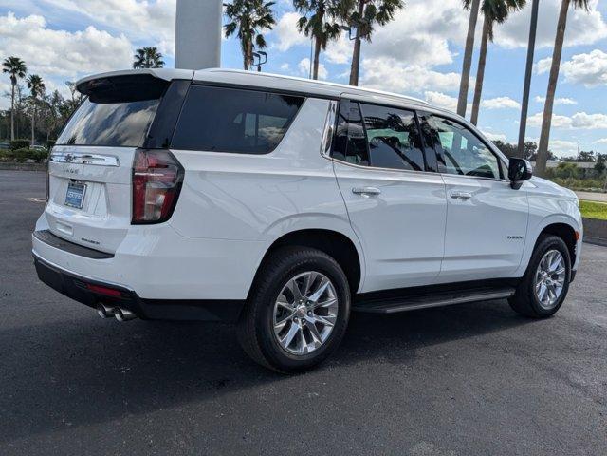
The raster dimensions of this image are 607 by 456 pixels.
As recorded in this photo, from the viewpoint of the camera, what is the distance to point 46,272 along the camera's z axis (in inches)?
140

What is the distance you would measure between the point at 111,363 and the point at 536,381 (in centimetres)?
303

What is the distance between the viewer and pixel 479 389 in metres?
3.63

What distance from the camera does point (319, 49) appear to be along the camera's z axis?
28500 mm

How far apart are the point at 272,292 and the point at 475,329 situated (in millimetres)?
2457

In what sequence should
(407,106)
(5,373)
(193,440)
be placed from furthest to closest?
(407,106) > (5,373) > (193,440)

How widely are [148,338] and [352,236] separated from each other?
1.87m

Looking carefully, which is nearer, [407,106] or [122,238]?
[122,238]

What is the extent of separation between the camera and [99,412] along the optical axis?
120 inches

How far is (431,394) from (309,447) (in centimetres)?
108

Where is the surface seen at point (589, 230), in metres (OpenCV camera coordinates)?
(7.31, 0.06, 13.57)

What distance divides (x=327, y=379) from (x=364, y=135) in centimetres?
181

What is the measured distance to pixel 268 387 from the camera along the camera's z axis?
3.51m

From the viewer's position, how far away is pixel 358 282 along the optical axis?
3.98 meters

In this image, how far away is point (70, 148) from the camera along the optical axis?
364 centimetres

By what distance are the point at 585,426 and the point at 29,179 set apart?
2396 cm

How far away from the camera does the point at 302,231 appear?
362cm

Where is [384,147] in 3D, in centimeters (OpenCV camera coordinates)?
(63, -62, 413)

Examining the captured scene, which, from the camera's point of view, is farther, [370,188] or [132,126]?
[370,188]

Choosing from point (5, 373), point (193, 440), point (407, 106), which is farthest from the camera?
point (407, 106)

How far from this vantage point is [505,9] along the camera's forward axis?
19516 mm

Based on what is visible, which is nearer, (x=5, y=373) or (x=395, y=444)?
(x=395, y=444)

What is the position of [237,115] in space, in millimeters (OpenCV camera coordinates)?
(-422, -720, 3402)
